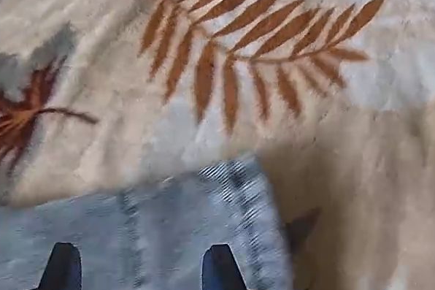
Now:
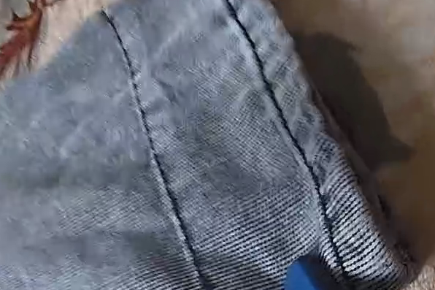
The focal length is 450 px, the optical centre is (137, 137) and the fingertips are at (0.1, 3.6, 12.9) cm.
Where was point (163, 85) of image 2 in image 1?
out of view
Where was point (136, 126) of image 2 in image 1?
out of view
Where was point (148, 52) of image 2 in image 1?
[161, 270]
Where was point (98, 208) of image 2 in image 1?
out of view
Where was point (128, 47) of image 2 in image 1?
[140, 250]
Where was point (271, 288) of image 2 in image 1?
out of view
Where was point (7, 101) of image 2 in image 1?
out of view
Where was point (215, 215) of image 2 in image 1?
out of view
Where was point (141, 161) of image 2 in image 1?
out of view
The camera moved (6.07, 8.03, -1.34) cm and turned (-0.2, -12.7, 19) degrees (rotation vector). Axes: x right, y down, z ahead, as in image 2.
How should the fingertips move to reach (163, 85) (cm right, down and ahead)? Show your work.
Same point in image 1: out of view, so can't triangulate
Depth by eye ≈ 16.8 cm
Right of the camera = (x - centre x) · depth / focal length = (163 - 137) · 16.8 / 450 = 1.0 cm
Down from the camera = (y - centre y) · depth / focal length = (85 - 137) · 16.8 / 450 = -1.9 cm
Offset = (right, down, depth) - fingertips = (1.0, -1.9, 16.8) - (0.1, 3.6, 12.9) = (0.9, -5.5, 3.9) cm
Would closing now pinch that exact spot? no
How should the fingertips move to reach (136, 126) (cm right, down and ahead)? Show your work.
Same point in image 1: out of view, so can't triangulate
Depth by eye ≈ 17.1 cm
Right of the camera = (x - centre x) · depth / focal length = (136 - 137) · 17.1 / 450 = 0.0 cm
Down from the camera = (y - centre y) · depth / focal length = (126 - 137) · 17.1 / 450 = -0.4 cm
Offset = (right, down, depth) - fingertips = (0.0, -0.4, 17.1) - (0.1, 3.6, 12.9) = (-0.1, -4.0, 4.2) cm
Would closing now pinch that exact spot? no
